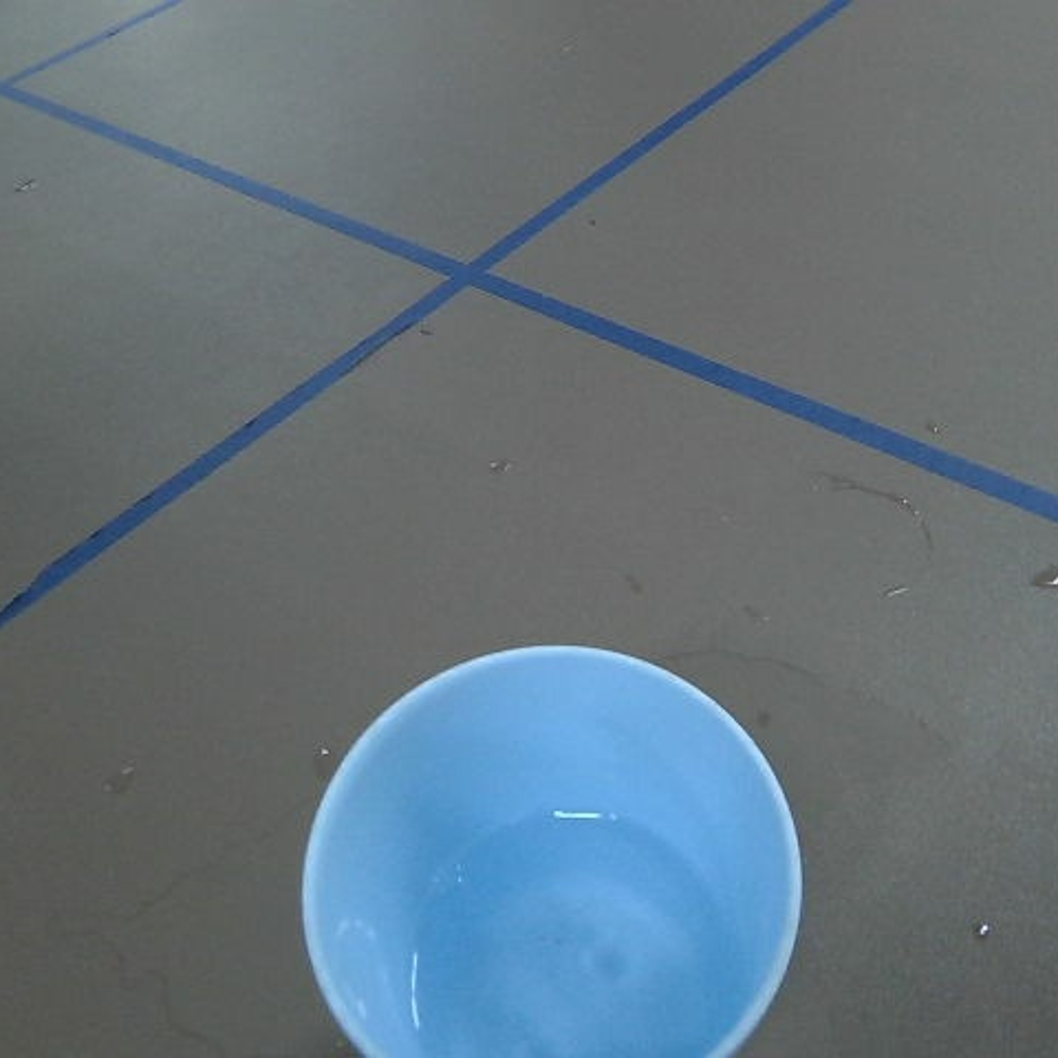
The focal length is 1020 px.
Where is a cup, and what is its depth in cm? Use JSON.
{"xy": [554, 858], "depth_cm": 21.5}
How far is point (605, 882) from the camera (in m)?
0.21
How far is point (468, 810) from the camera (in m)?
0.20
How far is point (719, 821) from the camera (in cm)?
18.4
